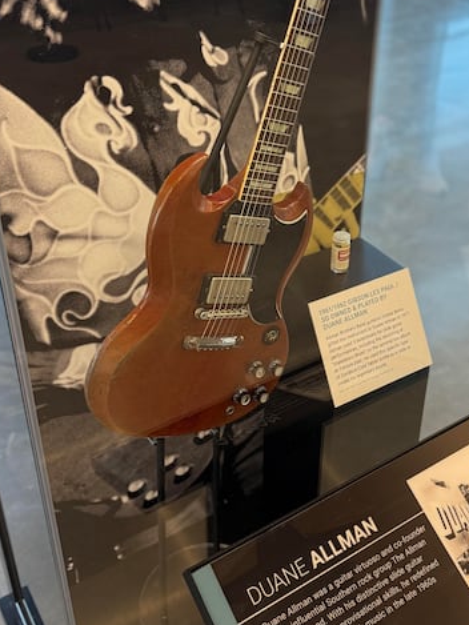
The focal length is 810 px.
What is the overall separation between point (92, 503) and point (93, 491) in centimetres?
3

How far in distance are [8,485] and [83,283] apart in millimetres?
409

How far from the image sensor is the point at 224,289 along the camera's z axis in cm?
98

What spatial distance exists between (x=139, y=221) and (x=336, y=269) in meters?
0.32

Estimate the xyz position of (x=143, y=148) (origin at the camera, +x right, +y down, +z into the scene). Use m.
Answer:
(-0.11, -0.20, 1.00)

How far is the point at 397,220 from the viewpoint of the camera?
105 inches

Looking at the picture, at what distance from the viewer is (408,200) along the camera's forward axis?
9.15 feet

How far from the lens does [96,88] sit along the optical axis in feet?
3.01

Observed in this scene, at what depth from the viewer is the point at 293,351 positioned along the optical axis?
1131 mm

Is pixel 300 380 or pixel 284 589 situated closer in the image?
pixel 284 589

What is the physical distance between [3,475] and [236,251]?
57 centimetres

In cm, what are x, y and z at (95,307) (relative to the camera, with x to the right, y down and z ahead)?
(-18, -1, 108)

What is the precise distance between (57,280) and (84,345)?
114 millimetres

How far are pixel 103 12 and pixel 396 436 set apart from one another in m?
0.75

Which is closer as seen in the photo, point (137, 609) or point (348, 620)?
point (348, 620)

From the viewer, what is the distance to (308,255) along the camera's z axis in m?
1.28

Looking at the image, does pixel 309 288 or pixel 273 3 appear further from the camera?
pixel 309 288

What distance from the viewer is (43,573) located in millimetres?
1235

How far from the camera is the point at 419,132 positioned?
129 inches

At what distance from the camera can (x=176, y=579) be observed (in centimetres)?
137

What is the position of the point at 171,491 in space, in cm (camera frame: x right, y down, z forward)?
(-10, 29, 137)
